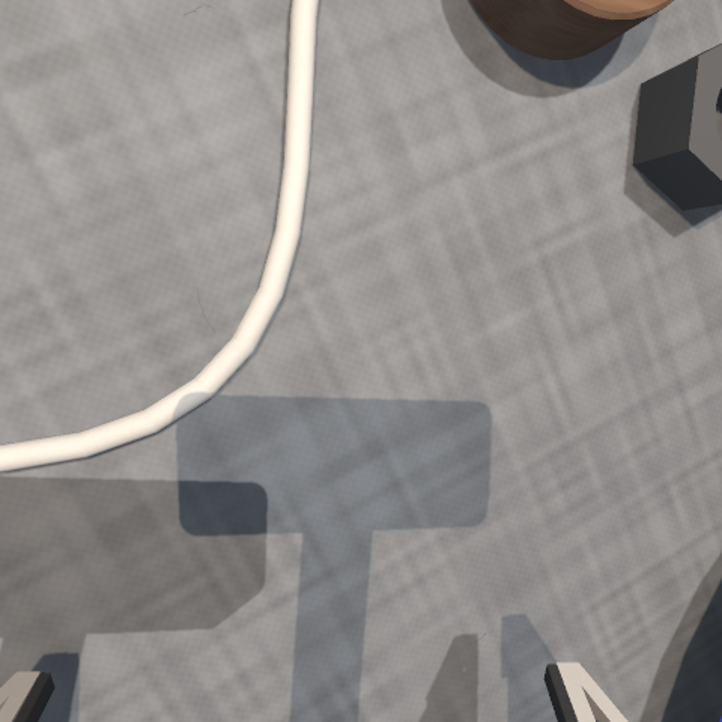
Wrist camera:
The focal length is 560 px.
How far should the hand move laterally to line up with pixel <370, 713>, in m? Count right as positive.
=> 0.013
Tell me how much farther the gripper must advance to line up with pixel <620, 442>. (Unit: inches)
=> 1.9
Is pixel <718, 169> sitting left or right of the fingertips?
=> right
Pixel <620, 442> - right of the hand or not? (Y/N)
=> Y
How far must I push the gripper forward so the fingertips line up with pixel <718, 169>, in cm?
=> 5.4
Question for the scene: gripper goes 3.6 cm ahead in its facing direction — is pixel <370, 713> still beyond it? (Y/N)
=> N
